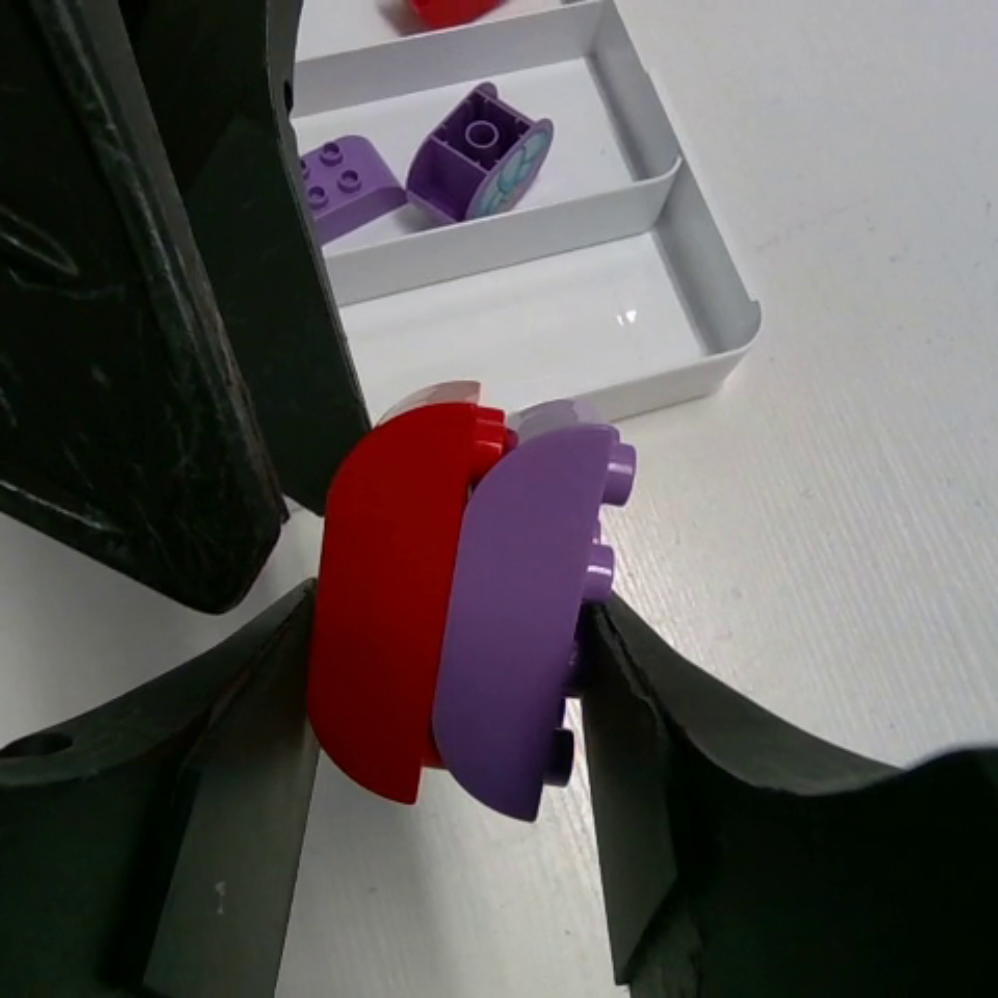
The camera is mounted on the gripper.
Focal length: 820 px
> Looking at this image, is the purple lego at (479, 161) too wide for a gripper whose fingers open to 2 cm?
Yes
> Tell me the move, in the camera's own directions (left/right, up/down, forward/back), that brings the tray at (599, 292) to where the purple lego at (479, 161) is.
5.3 cm left, then 4.6 cm up, then 3.0 cm back
